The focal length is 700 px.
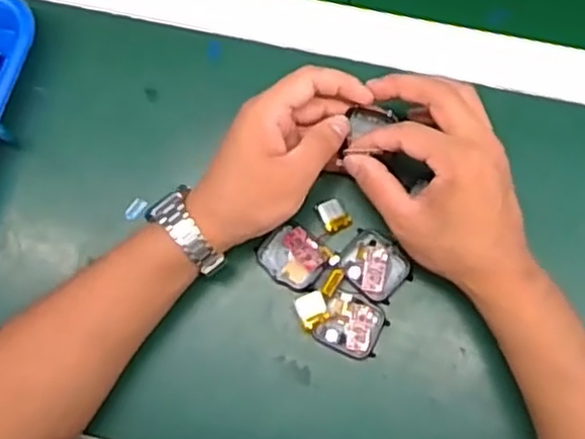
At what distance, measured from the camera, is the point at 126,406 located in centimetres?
45.3

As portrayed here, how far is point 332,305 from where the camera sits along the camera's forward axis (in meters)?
0.46

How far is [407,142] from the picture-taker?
41.3 cm

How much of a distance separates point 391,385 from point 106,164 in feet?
0.83

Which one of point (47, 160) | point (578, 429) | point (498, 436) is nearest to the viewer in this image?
point (578, 429)

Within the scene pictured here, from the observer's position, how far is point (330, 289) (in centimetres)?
45.6

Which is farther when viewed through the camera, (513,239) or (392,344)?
(392,344)

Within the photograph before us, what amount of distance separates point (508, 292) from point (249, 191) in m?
0.16

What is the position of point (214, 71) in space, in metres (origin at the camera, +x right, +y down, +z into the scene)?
(-0.057, -0.109, 0.515)

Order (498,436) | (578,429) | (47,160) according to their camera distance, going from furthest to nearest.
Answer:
(47,160) > (498,436) > (578,429)

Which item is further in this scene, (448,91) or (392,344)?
(392,344)

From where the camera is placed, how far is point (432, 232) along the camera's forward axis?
0.41 m

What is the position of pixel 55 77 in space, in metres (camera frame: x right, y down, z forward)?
(-0.171, -0.102, 0.506)

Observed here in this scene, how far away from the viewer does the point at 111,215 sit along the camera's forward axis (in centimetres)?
49.9

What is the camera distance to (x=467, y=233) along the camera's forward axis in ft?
1.30

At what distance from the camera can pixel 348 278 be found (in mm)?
461

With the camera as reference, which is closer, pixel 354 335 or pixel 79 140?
pixel 354 335

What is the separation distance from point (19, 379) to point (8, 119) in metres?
0.19

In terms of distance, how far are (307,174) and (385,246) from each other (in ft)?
0.26

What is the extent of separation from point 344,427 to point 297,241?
125mm

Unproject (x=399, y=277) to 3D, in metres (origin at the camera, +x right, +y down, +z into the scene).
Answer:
(0.072, 0.039, 0.465)

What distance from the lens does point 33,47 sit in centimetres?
50.4

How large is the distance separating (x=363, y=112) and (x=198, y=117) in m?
0.13
